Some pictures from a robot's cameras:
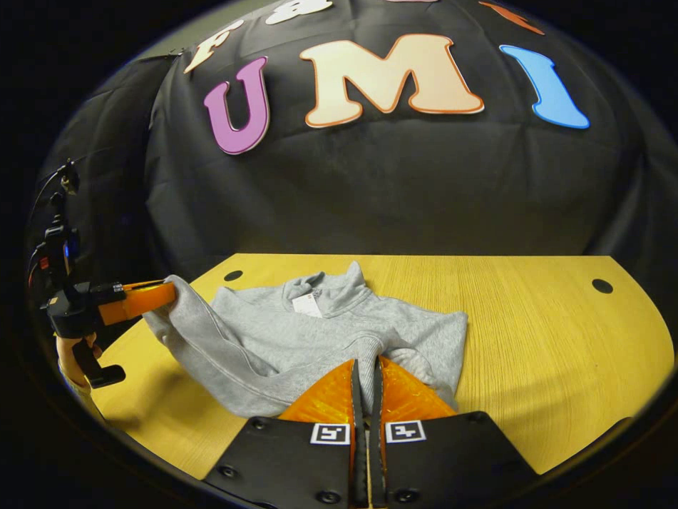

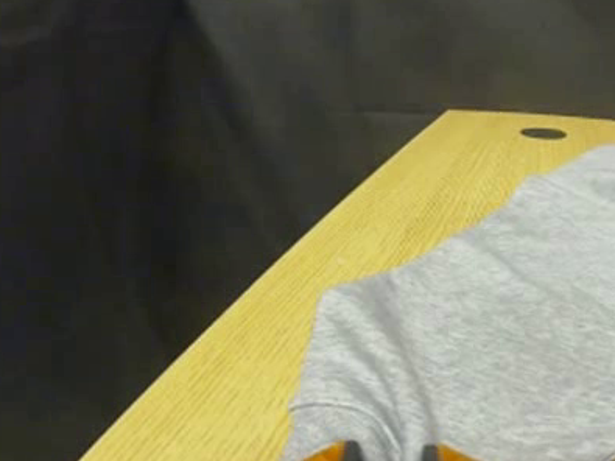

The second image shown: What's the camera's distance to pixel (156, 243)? 71.3 centimetres
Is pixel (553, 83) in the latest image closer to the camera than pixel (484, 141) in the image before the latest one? No
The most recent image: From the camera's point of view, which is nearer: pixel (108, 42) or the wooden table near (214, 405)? The wooden table near (214, 405)
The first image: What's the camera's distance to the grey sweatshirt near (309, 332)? 31.3 centimetres
